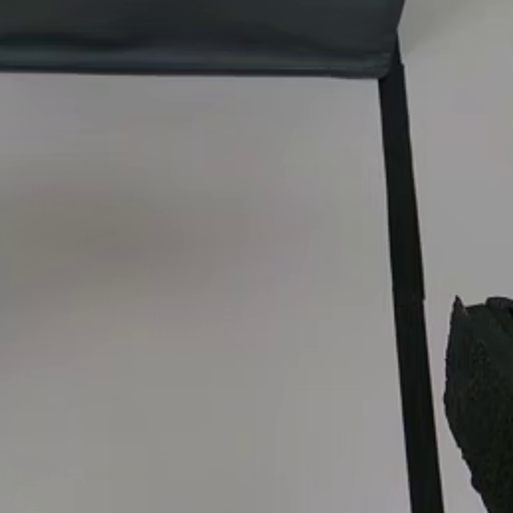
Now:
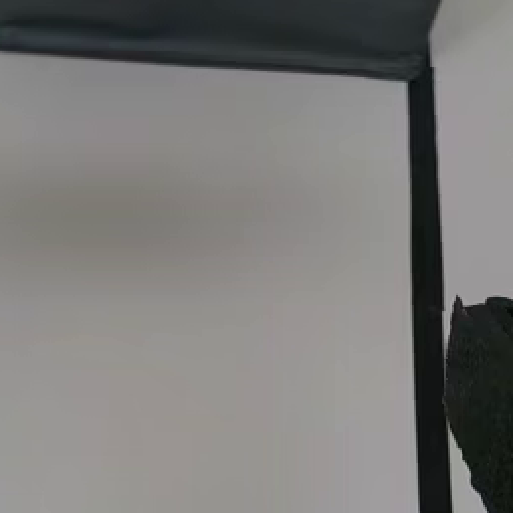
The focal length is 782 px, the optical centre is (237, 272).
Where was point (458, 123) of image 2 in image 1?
[430, 117]
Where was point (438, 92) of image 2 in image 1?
[409, 88]
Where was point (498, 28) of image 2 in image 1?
[464, 24]
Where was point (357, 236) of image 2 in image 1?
[336, 232]
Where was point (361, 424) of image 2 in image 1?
[350, 415]
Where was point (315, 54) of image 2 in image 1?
[287, 57]
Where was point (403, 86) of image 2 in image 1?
[373, 83]
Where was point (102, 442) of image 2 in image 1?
[95, 446]
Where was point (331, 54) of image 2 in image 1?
[302, 56]
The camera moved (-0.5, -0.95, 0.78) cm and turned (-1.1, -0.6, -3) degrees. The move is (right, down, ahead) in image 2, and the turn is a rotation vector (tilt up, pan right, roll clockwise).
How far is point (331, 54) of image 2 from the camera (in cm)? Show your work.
Match in image 1: (302, 56)
Lens distortion: small
Without the rotation = (302, 56) rotated by (1.1, 0.6, 3) degrees = (322, 43)
Shift in y = 43 - 54 = -11 px
Pixels from centre = 43 - 272 = -229 px
Depth = (focal length * move down - pixels from centre * move ahead) / shift = (782 * (-0.95) - (-229) * 0.78) / (-11) = (-742.9 - (-178.62)) / (-11) = -564.28 / (-11) = 51.3 cm
